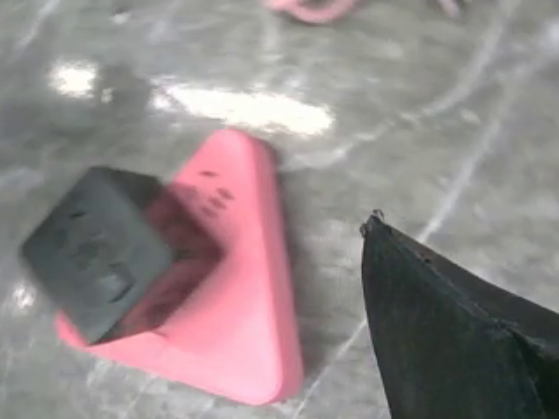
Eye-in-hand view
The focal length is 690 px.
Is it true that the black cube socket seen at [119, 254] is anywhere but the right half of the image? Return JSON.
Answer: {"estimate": "yes"}
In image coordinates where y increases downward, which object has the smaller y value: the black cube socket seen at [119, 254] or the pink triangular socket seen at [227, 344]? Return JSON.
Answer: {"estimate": "the black cube socket"}
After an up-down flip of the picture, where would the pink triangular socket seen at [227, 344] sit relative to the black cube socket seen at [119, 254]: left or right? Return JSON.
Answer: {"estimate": "right"}
